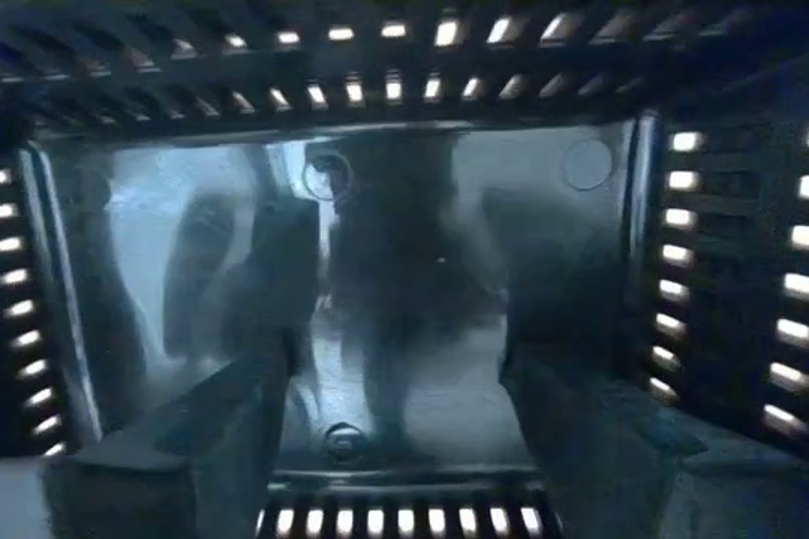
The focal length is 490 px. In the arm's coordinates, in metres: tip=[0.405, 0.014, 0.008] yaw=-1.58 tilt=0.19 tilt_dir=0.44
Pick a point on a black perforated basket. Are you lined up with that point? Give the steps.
Black perforated basket: at (363, 196)
Going straight down, the gripper lands at: (408, 346)
Error right in the picture ≈ -0.010 m
Error up in the picture ≈ 0.035 m
Picture right, in the arm's axes = (cos(yaw), sin(yaw)) = (cos(-1.58), sin(-1.58)) = (-0.009, -1.000)
Picture up, in the arm's axes = (-sin(yaw), cos(yaw)) = (1.000, -0.009)
Move = error right × picture right + error up × picture up = -0.010 × (-0.009, -1.000) + 0.035 × (1.000, -0.009) = (0.035, 0.010) m
Target = tip + move = (0.405, 0.014) + (0.035, 0.010) = (0.440, 0.024) m
Distance to move = √(0.035² + 0.010²) = 0.036 m
Lined up (within 0.02 m)? 0.036 ≥ 0.02, so no
